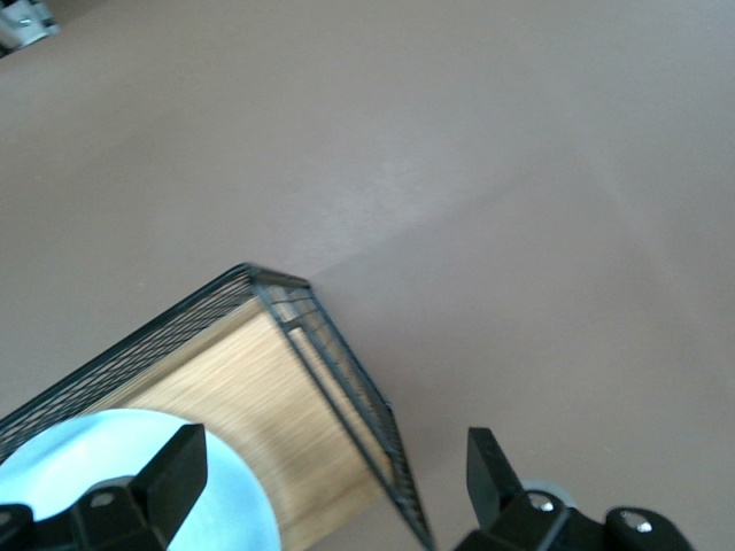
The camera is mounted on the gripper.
planar TCP move to the plate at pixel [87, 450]: left by 16.2 cm, down by 5.9 cm
TCP approach distance the plate: 10.2 cm
